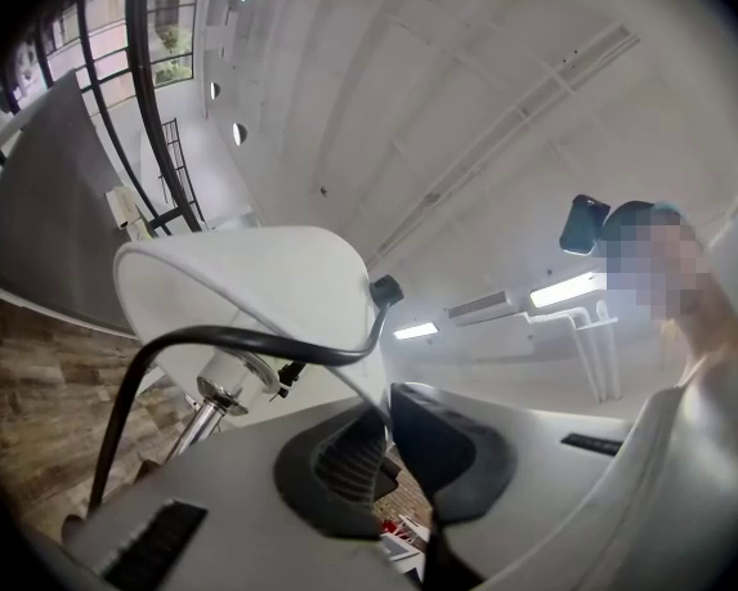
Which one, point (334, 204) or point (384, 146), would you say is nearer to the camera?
point (384, 146)

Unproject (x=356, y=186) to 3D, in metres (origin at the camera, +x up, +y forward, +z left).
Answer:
(2.122, 3.460, 0.260)

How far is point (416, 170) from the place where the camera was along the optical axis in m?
2.434

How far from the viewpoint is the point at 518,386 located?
2322mm

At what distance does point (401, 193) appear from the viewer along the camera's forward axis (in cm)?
284.1

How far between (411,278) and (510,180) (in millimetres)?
2244

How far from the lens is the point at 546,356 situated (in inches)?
72.52

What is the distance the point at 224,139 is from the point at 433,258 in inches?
279.23

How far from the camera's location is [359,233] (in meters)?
4.130

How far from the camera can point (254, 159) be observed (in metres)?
4.456

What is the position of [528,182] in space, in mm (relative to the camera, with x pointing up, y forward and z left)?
(1121, 1407, -1564)

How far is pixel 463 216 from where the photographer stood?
216.5 centimetres

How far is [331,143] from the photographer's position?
326.2 centimetres

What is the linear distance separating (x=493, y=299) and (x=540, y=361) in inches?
48.54

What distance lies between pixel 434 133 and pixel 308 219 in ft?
13.381

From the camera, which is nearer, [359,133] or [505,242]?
[505,242]

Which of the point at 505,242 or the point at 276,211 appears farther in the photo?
the point at 276,211
